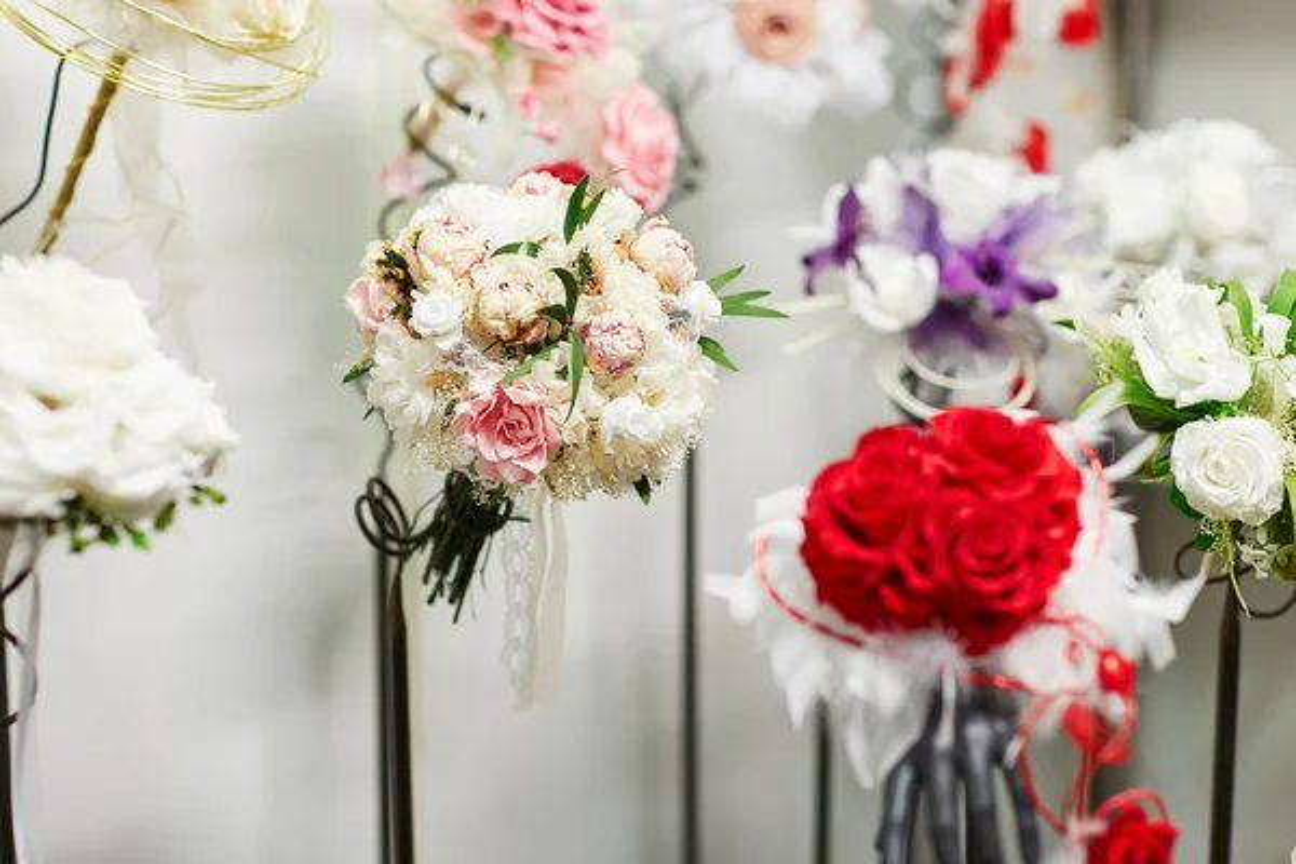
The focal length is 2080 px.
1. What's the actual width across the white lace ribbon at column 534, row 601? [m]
around 0.04 m
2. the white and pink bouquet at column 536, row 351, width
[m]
around 0.22 m
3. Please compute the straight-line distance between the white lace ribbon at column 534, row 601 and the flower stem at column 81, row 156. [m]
around 0.43 m
